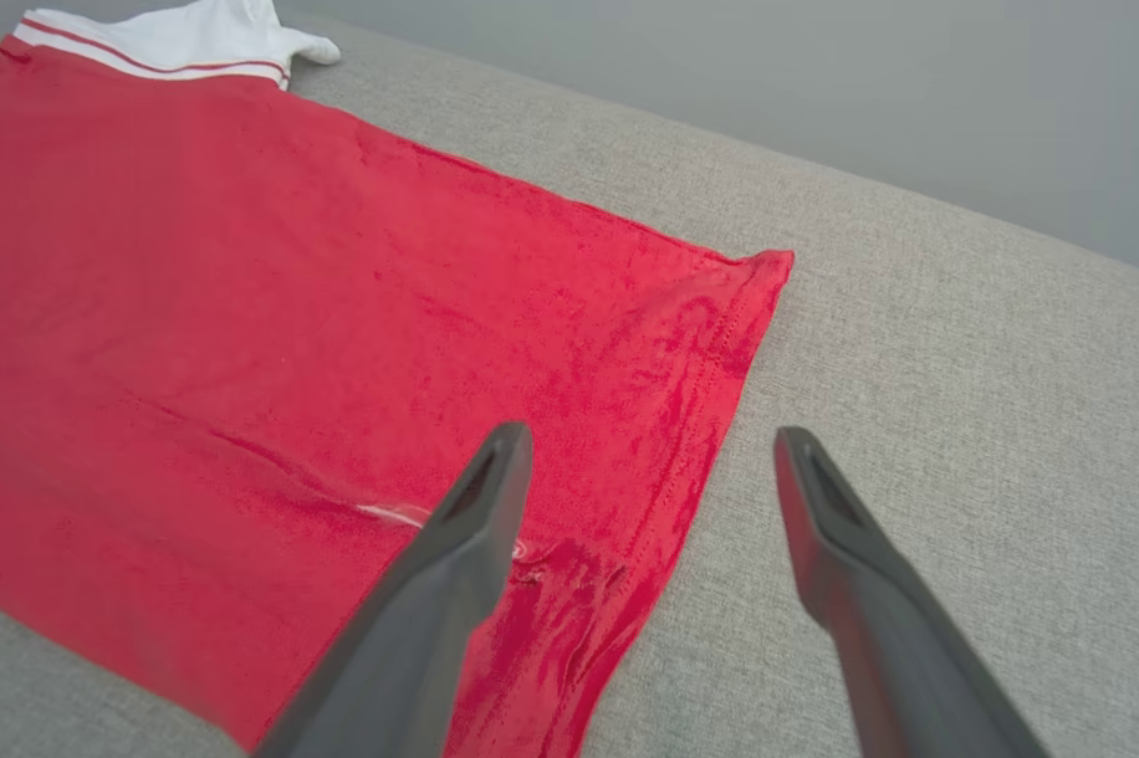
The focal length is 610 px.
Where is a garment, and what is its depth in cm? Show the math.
Location: (259, 302)
Opposite edges: (95, 662), (367, 124)
Size in pixels = sqrt((367 - 95)^2 + (662 - 124)^2) = 603 px
True size ≈ 24.3 cm
Distance = focal length * true size / size in pixels = 610 * 24.3 / 603 = 24.6 cm
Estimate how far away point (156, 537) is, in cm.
19.1
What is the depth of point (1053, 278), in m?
0.32
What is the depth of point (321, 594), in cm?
18.5
